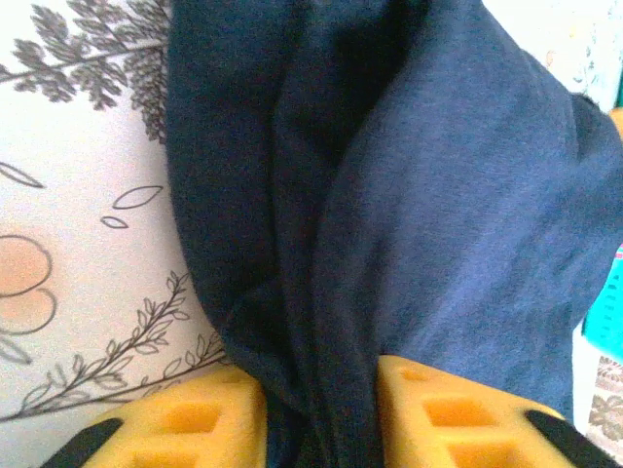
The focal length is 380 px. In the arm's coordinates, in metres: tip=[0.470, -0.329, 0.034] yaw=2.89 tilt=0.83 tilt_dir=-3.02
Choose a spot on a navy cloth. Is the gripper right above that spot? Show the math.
Navy cloth: at (392, 187)
Going straight down, the gripper lands at: (288, 356)
Offset right in the image: about 0.013 m
Offset up in the image: about 0.045 m
Image right, in the arm's axes = (cos(yaw), sin(yaw)) = (cos(2.89), sin(2.89)) = (-0.969, 0.249)
Image up, in the arm's axes = (-sin(yaw), cos(yaw)) = (-0.249, -0.969)
Move = offset right * image right + offset up * image up = 0.013 * (-0.969, 0.249) + 0.045 * (-0.249, -0.969) = (-0.024, -0.040) m
Target = tip + move = (0.470, -0.329) + (-0.024, -0.040) = (0.446, -0.369) m
Length of the move = sqrt((-0.024)^2 + (-0.040)^2) = 0.047 m
Lined up (within 0.02 m)? 0.047 >= 0.02, so no
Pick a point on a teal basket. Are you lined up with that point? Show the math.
Teal basket: at (602, 331)
Going straight down, the gripper lands at: (288, 356)
Offset right in the image: about 0.393 m
Offset up in the image: about -0.119 m, ignoring height (the point only appears above the landing spot because of the viewpoint)
Image right, in the arm's axes = (cos(yaw), sin(yaw)) = (cos(2.89), sin(2.89)) = (-0.969, 0.249)
Image up, in the arm's axes = (-sin(yaw), cos(yaw)) = (-0.249, -0.969)
Move = offset right * image right + offset up * image up = 0.393 * (-0.969, 0.249) + (-0.119) * (-0.249, -0.969) = (-0.351, 0.213) m
Target = tip + move = (0.470, -0.329) + (-0.351, 0.213) = (0.119, -0.116) m
Length of the move = sqrt((-0.351)^2 + 0.213^2) = 0.411 m
Lined up (within 0.02 m)? 0.411 >= 0.02, so no
